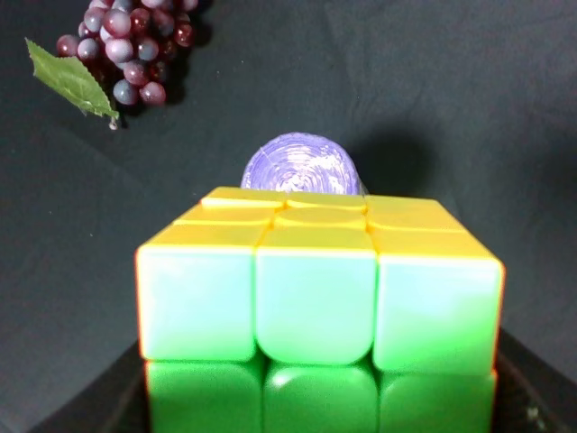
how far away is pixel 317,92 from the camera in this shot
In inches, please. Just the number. 15.9
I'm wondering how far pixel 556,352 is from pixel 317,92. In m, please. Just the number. 0.238
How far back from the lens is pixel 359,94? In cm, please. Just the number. 39.7
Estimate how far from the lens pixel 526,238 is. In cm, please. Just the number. 36.5
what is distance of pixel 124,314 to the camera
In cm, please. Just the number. 41.5
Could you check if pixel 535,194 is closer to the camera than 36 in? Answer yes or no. Yes.
